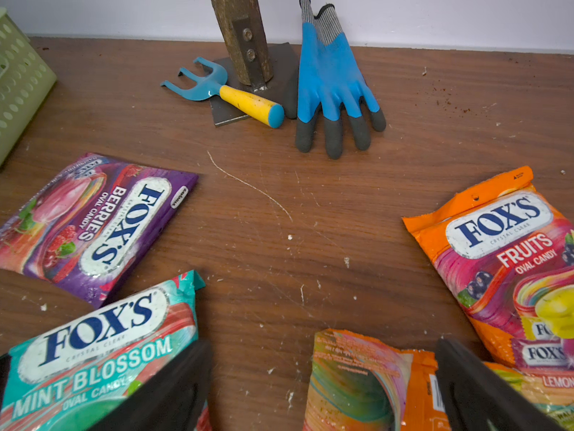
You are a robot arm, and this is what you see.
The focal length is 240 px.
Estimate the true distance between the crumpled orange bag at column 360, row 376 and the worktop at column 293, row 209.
149 millimetres
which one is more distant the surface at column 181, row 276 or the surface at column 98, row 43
the surface at column 98, row 43
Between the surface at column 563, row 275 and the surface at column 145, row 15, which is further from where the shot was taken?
the surface at column 145, row 15
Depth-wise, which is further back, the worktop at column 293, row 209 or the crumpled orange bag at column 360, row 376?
the worktop
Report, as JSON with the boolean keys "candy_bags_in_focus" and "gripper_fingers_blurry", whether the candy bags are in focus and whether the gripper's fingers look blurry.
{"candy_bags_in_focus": true, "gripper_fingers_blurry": true}
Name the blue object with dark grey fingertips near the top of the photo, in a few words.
a work glove
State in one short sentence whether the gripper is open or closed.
The gripper is open.
